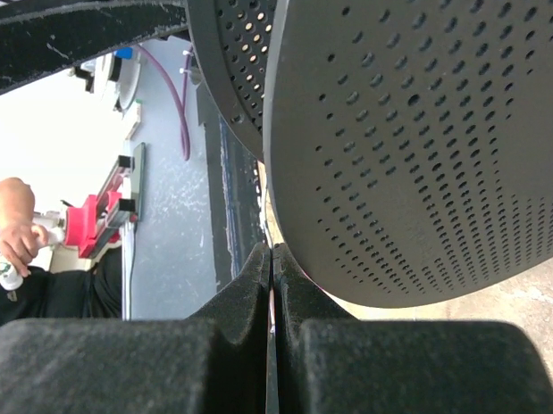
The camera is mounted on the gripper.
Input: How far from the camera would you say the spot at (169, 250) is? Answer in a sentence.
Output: The spot at (169, 250) is at a depth of 63.2 cm.
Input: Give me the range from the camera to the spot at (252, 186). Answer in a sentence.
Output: In camera coordinates, the spot at (252, 186) has a depth of 43.7 cm.
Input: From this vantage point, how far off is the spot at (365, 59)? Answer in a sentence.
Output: The camera sees the spot at (365, 59) at a depth of 7.3 cm.
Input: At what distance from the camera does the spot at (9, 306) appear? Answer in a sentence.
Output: From the lens, the spot at (9, 306) is about 102.9 cm away.
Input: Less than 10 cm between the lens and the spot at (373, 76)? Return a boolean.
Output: True
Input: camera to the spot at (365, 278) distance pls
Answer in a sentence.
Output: The camera is separated from the spot at (365, 278) by 13.2 cm.
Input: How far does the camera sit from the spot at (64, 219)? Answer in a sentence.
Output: The depth of the spot at (64, 219) is 108.5 cm.
